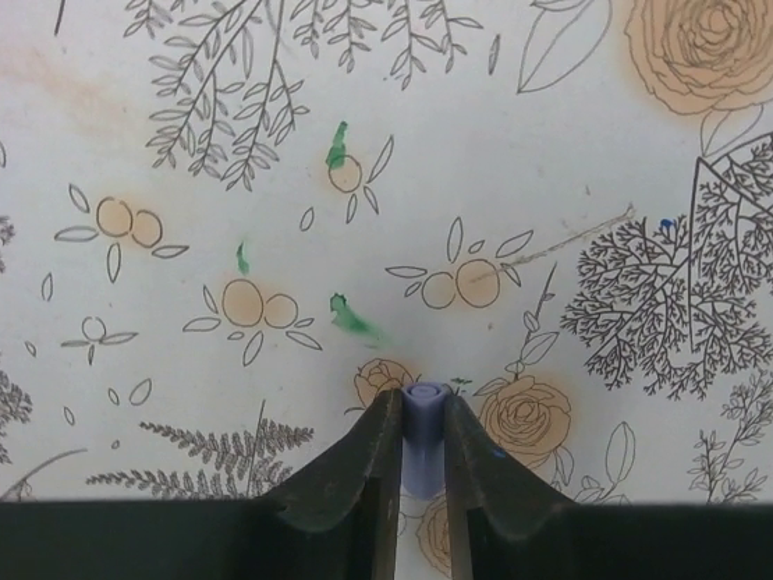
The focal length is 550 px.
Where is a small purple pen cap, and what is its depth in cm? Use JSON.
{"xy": [421, 398], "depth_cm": 14.2}
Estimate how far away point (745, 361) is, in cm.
14.6
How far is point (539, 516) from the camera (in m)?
0.069
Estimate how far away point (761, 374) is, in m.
0.148
